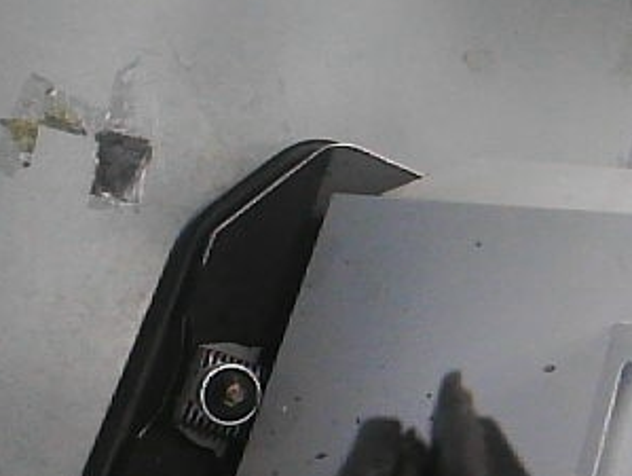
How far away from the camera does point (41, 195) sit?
97.8 centimetres

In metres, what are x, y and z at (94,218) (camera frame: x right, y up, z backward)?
(-0.203, 0.017, -0.991)

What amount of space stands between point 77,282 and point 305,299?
23.9 cm

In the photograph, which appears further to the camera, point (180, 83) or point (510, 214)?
point (180, 83)

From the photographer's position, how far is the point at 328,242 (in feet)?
2.850

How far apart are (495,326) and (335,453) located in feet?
0.550

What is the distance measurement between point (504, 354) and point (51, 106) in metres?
0.547

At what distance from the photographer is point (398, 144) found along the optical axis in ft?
3.631

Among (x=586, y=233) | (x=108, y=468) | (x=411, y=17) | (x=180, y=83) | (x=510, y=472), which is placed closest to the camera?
(x=510, y=472)

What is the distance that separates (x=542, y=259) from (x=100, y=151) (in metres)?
0.513

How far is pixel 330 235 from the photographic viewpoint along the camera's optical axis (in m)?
0.871

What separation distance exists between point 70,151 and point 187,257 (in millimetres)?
148

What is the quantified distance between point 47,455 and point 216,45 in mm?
420

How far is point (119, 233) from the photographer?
0.996 meters

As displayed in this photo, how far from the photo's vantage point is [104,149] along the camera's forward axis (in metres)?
1.002

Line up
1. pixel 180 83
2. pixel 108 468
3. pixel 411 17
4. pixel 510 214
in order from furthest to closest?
pixel 411 17 → pixel 180 83 → pixel 108 468 → pixel 510 214

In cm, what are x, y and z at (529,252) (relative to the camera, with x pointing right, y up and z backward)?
(13.3, -0.9, -63.8)

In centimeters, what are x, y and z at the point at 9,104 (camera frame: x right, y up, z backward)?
(-27.3, 11.9, -97.8)

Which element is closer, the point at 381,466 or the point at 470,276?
the point at 381,466

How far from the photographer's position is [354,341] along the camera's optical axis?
30.28 inches

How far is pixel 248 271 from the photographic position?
0.913 metres

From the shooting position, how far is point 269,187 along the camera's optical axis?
0.925 metres

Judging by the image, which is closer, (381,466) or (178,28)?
(381,466)
